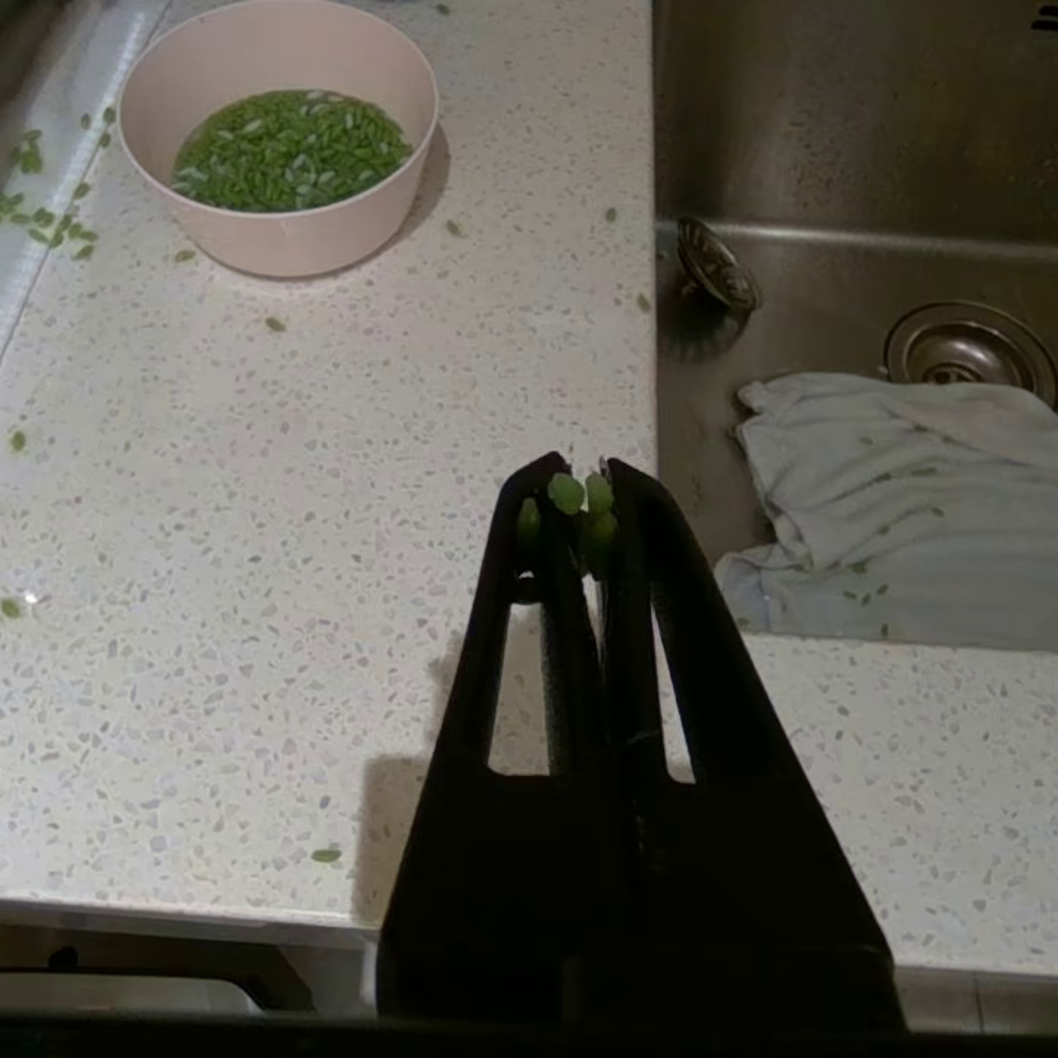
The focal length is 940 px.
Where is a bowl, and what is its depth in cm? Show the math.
Position in the image: (260, 46)
Edge pixels: (127, 85), (419, 176)
Size in pixels = √((419 − 127)² + (176 − 85)²) = 306 px
Actual size ≈ 12.3 cm
Distance = focal length × actual size ÷ size in pixels = 940 × 12.3 ÷ 306 = 37.8 cm
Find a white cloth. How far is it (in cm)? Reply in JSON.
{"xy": [985, 526], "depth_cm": 57.1}
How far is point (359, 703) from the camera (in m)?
0.314
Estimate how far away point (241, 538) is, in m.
0.337
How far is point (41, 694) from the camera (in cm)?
31.5
